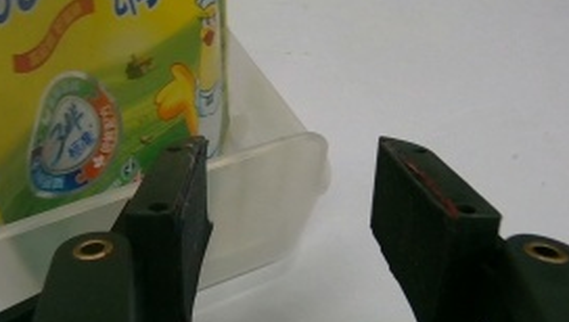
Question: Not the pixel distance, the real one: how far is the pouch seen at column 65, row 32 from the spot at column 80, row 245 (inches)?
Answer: 3 in

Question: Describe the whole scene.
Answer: A brightly coloured yellow and green package with printed pictures and lettering sits in a translucent plastic container on a plain white surface. Two dark gripper fingers reach in from the bottom of the view, with the container's corner behind them.

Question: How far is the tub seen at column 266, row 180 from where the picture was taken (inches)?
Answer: 6 in

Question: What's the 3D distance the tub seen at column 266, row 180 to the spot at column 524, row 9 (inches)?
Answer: 15 in

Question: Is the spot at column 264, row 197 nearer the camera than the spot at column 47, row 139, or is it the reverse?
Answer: the spot at column 47, row 139

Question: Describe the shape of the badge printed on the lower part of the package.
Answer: The badge is roughly oval.

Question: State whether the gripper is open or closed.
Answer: The gripper is open.

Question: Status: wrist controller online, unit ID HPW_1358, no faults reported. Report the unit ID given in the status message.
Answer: HPW_1358

